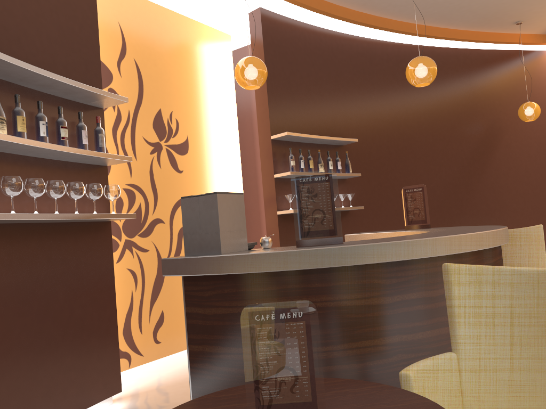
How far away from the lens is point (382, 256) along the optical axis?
7.75ft

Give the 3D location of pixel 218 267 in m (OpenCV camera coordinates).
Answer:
(-0.28, 0.32, 2.44)

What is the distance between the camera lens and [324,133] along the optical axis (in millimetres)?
6064

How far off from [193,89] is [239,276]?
11.9 feet

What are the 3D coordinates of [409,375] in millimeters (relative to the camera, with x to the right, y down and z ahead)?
(472, 590, 1632)

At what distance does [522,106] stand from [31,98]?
659cm

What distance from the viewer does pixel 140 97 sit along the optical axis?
4917mm

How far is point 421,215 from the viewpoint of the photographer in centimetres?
438

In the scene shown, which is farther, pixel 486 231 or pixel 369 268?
pixel 486 231

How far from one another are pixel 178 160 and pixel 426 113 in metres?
3.90

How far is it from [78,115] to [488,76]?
258 inches

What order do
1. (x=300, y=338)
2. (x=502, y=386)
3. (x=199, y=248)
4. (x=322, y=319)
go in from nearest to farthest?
(x=300, y=338) → (x=502, y=386) → (x=322, y=319) → (x=199, y=248)

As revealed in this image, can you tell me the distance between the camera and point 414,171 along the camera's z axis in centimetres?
688

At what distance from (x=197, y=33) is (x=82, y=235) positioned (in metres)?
3.31

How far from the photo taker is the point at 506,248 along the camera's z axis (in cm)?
560

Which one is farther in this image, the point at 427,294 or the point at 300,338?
the point at 427,294

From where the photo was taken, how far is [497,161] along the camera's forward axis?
24.5 ft

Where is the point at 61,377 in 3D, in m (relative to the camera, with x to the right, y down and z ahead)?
(-1.36, 1.12, 3.05)

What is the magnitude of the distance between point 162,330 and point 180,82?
9.01 feet

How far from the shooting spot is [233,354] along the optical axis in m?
2.46

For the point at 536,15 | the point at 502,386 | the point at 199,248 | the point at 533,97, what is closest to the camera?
the point at 502,386

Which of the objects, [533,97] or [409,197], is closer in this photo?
[409,197]

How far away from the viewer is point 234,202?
270cm
